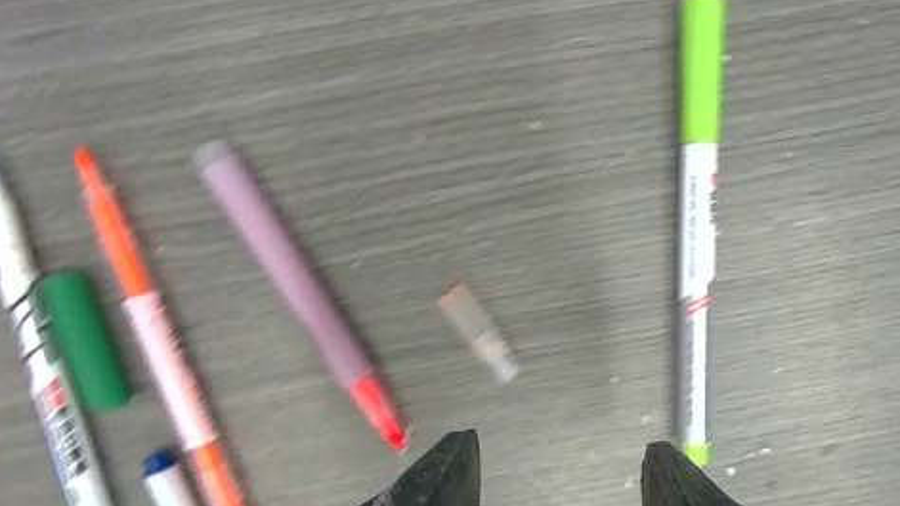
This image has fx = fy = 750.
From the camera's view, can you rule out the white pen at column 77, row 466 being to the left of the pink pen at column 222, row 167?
no
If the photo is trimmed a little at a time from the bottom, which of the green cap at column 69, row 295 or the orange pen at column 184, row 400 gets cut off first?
the orange pen
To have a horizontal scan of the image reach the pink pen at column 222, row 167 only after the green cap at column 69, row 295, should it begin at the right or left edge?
left
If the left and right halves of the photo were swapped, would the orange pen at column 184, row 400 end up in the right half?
yes
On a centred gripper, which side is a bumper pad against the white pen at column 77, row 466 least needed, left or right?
right
